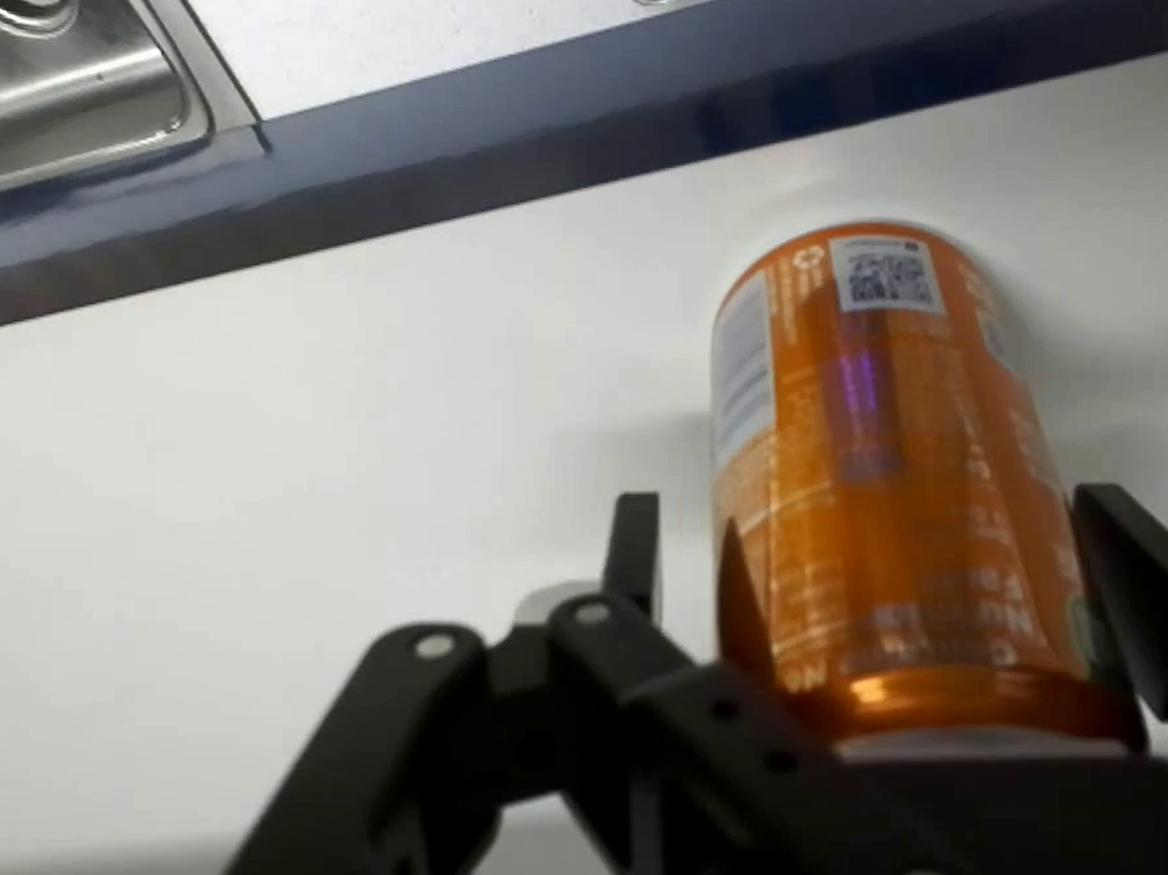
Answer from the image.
Q: In this image, is the orange soda can narrower than 130 millimeters?
A: yes
Q: Please compute the straight-line distance between the open shelf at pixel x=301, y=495 and the orange soda can at pixel x=893, y=457. Reply in plain English.
A: About 152 millimeters.
Q: Which has more distance from the camera: the open shelf or the orange soda can? Reply in plain English.
A: The open shelf is further.
